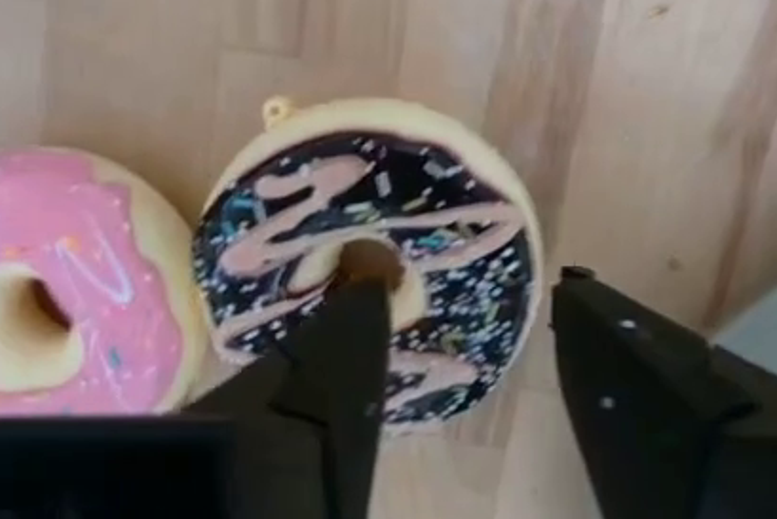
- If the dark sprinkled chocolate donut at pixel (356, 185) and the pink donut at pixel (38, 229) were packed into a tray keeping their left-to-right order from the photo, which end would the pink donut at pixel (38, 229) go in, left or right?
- Left.
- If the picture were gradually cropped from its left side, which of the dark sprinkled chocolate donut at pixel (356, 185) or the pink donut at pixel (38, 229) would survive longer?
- The dark sprinkled chocolate donut.
